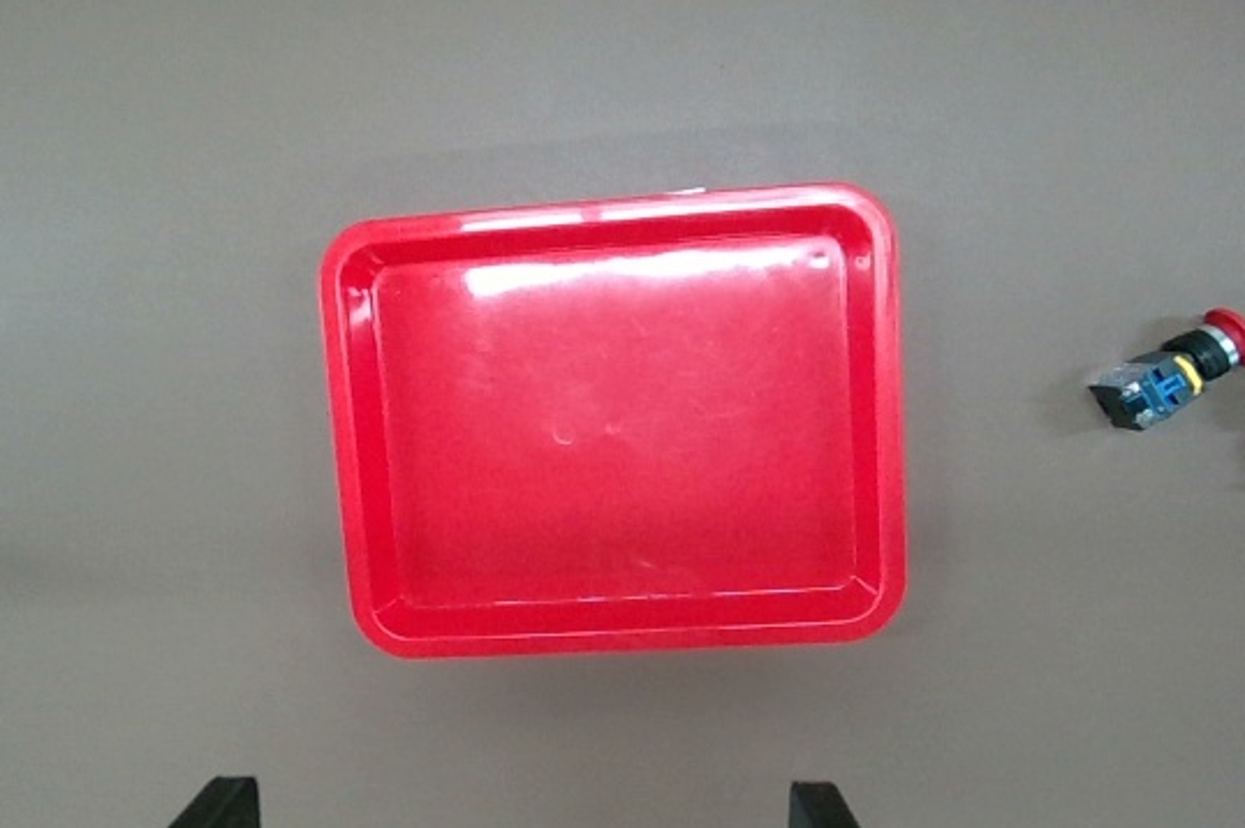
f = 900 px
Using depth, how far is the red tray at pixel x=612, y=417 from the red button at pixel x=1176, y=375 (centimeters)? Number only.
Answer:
31.4
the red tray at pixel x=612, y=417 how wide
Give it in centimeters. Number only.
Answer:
33.2
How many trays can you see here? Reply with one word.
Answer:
One
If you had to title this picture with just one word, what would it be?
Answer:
Tray
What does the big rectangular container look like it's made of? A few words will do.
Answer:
Shiny, smooth plastic
